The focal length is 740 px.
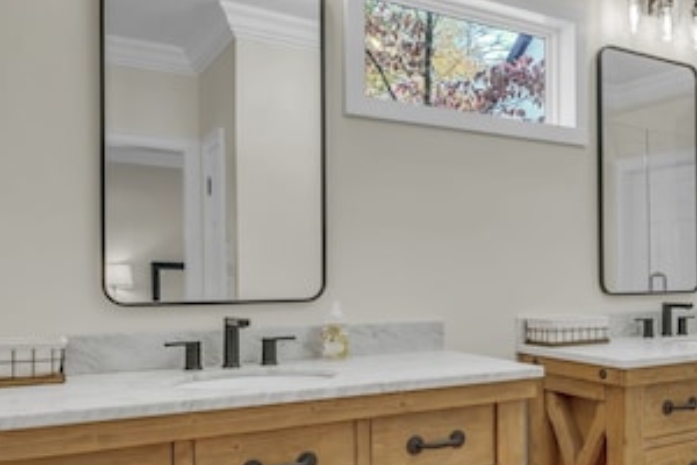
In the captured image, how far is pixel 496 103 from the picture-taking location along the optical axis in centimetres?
270

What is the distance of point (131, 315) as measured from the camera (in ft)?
6.93

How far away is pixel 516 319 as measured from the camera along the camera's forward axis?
2594 mm

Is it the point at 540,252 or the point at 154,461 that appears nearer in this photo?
the point at 154,461

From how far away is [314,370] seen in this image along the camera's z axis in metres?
2.08

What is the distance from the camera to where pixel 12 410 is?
4.92 ft

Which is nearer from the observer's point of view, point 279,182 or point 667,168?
point 279,182

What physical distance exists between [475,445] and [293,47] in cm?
129

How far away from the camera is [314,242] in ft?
7.59

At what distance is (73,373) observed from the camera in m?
2.04

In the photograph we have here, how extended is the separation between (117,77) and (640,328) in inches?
81.1

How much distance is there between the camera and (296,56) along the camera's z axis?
7.66 ft

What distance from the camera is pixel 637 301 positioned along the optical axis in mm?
2856

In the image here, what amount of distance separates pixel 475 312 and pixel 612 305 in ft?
2.17

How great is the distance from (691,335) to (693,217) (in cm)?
52

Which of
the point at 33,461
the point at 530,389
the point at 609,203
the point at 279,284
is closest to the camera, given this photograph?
the point at 33,461

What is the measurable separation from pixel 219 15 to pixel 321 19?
302mm

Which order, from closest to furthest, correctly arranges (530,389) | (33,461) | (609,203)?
(33,461) → (530,389) → (609,203)

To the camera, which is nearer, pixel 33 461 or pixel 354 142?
pixel 33 461

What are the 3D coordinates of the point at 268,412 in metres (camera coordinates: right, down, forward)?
(-0.16, 0.39, 1.63)

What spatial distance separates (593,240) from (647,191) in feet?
1.17

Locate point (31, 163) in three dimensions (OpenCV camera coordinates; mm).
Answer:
(-774, -166, 2068)

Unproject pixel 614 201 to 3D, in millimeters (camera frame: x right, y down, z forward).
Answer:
(1058, -127, 2810)
